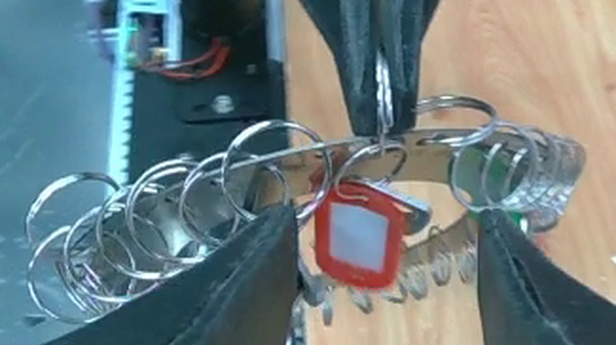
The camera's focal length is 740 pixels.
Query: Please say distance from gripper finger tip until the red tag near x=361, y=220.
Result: My estimate: 11 mm.
